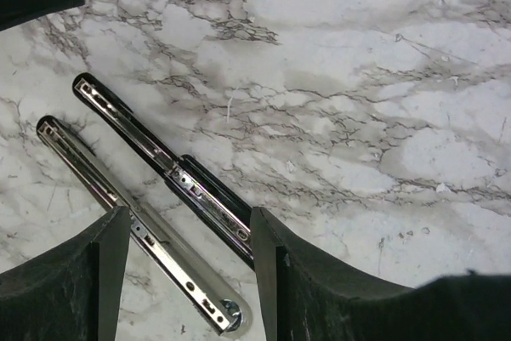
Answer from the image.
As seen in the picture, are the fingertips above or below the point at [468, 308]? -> Above
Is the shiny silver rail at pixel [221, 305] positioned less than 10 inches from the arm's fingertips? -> Yes
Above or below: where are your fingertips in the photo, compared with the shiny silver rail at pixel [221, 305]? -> Above
